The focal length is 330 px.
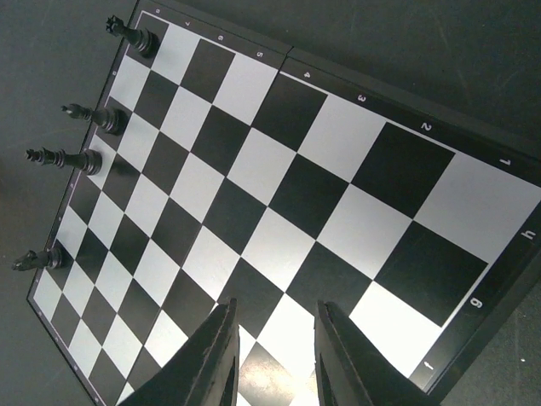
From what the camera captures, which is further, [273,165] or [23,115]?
[23,115]

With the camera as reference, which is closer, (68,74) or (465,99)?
(465,99)

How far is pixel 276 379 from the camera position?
16.7cm

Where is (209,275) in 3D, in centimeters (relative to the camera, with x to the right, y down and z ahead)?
(-3.5, 4.1, 19.1)

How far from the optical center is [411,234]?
0.14 metres

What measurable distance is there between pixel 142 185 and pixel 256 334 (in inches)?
4.79

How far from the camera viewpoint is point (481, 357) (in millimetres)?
139

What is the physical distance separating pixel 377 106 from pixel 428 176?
0.04m

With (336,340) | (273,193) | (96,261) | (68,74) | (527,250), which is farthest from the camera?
(68,74)

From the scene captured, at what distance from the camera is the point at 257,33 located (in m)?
0.18

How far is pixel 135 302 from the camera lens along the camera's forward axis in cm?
22.1

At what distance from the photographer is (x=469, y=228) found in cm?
13.0

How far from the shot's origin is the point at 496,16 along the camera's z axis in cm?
14.2

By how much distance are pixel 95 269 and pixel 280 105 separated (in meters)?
0.18

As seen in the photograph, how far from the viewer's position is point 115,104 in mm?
239

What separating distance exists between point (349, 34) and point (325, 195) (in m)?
0.09

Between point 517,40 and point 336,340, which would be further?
point 517,40

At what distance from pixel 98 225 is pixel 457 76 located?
0.24 m

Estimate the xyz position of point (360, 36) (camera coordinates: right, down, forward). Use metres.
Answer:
(0.046, -0.085, 0.170)

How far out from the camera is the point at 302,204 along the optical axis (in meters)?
0.17

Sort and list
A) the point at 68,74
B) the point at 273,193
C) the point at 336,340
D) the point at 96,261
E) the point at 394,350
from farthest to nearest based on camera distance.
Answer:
the point at 68,74 > the point at 96,261 > the point at 273,193 > the point at 394,350 > the point at 336,340

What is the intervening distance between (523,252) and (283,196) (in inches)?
3.97

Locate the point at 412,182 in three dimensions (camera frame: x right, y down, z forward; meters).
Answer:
(0.060, -0.009, 0.141)
